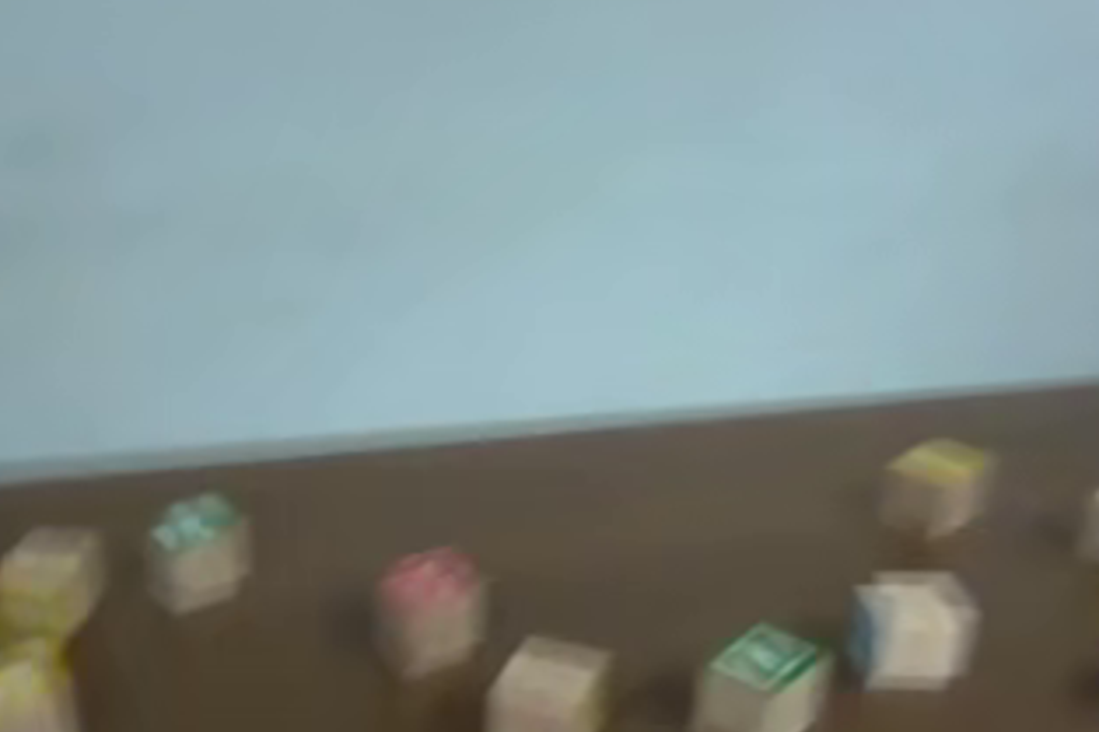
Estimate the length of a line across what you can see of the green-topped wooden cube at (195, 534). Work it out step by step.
Real size ≈ 4.9 cm
Edges: (189, 497), (207, 604)
Apparent size = sqrt((207 - 189)^2 + (604 - 497)^2) = 109 px
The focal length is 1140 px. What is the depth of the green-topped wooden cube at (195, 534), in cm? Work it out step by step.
Depth = focal length * real size / apparent size = 1140 * 4.9 / 109 = 51.2 cm
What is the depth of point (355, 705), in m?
0.43
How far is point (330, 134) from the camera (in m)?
0.57
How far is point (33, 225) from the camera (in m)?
0.56
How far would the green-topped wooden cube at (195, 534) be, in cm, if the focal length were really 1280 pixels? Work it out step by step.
Depth = focal length * real size / apparent size = 1280 * 4.9 / 109 = 57.5 cm
